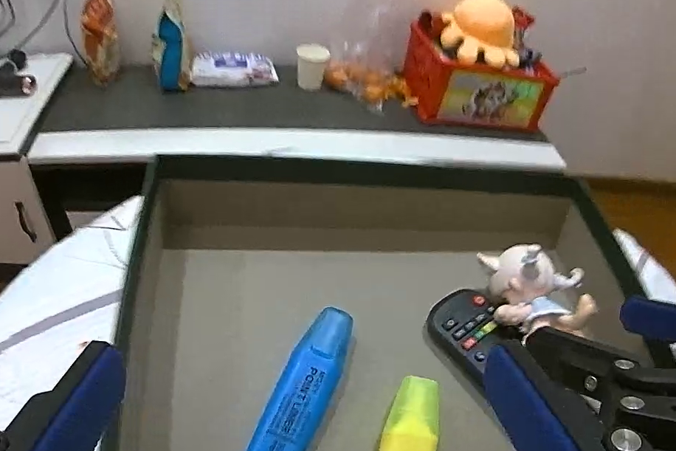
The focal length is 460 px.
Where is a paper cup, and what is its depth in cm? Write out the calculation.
Location: (314, 66)
Edges: (313, 43), (313, 90)
Apparent size = 90 - 43 = 47 px
Actual size ≈ 10.8 cm
Depth = focal length * actual size / apparent size = 460 * 10.8 / 47 = 105.7 cm
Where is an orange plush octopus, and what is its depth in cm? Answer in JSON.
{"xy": [485, 26], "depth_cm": 86.2}
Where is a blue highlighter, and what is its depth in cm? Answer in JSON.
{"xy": [295, 407], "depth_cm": 19.1}
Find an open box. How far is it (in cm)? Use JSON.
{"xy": [497, 181], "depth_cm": 27.0}
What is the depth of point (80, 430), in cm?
8.0
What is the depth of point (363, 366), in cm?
22.5
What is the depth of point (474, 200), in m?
0.277
